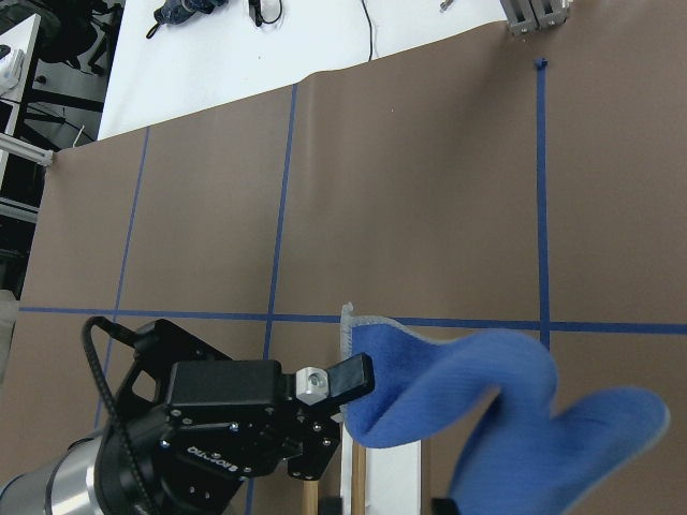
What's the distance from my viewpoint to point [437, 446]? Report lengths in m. 0.587 metres.
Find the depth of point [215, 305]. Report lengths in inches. 33.2 inches.
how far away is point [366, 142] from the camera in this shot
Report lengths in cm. 74.1 centimetres.
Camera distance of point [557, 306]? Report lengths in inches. 21.6 inches.
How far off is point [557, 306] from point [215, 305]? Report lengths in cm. 54.3 centimetres.
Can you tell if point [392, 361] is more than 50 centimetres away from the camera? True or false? False.
